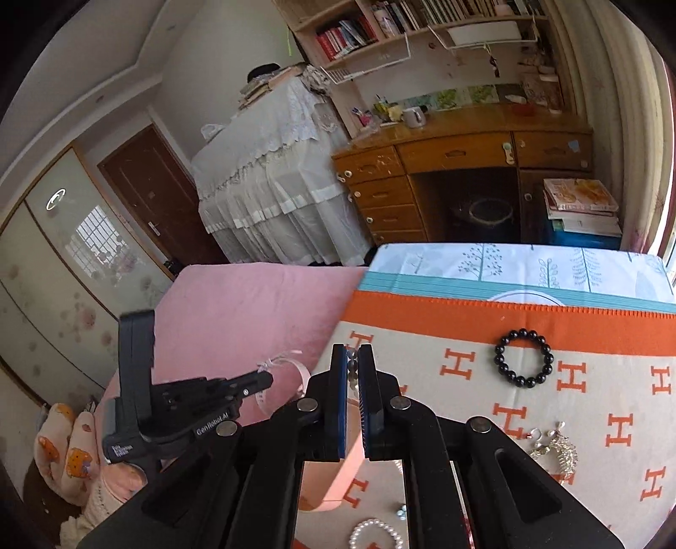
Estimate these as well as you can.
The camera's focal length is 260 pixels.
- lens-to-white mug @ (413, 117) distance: 1.12 m.
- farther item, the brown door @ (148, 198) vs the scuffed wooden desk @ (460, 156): The brown door.
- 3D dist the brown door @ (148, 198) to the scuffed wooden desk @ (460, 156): 3.67 m.
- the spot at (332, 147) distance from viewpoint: 1.48 m.
